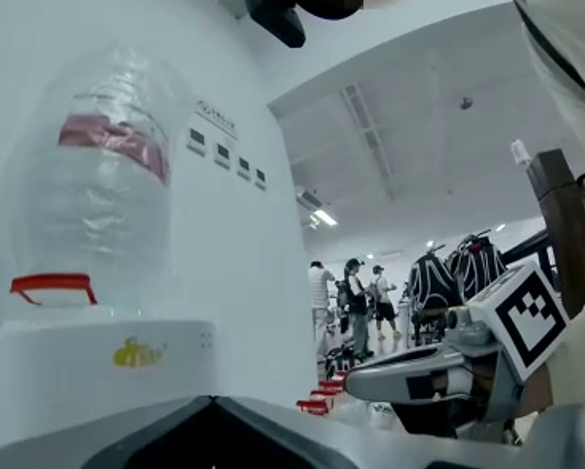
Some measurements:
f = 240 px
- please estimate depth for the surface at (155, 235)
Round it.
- about 30 cm
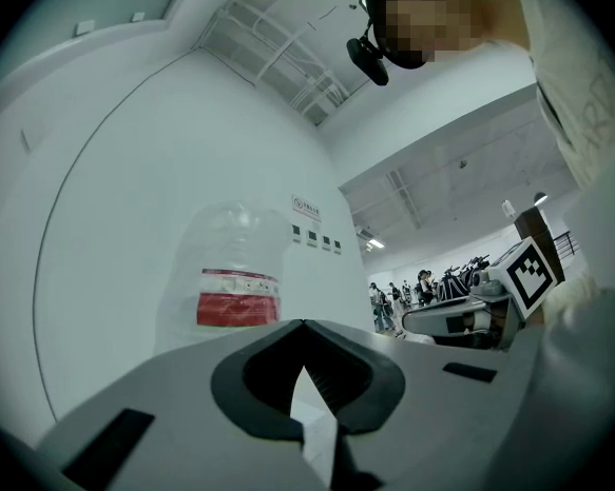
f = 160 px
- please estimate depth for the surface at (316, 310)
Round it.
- about 77 cm
